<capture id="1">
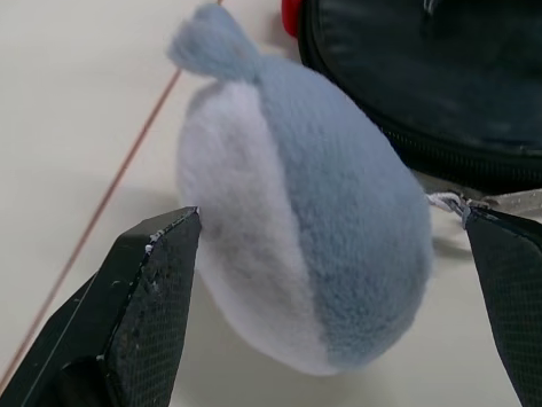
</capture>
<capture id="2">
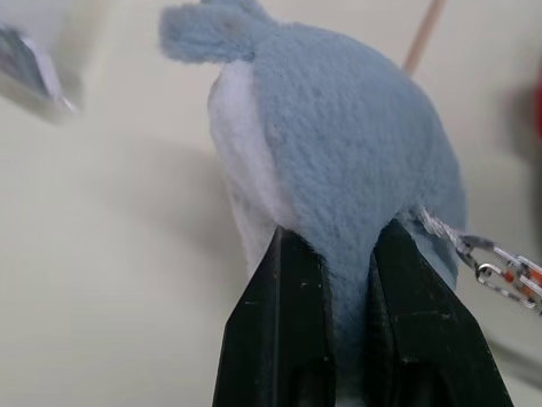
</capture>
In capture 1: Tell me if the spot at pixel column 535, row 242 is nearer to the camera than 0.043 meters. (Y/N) N
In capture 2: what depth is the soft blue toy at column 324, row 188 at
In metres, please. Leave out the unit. 0.072
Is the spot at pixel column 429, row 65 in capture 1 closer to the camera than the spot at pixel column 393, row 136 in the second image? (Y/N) N
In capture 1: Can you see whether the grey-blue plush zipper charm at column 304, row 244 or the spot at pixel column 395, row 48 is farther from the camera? spot at pixel column 395, row 48
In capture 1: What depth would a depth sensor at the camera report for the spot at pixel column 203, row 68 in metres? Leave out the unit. 0.100
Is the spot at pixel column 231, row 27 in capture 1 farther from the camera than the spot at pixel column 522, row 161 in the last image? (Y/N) N
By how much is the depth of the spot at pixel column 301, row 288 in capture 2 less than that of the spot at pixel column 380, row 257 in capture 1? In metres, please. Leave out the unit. 0.026
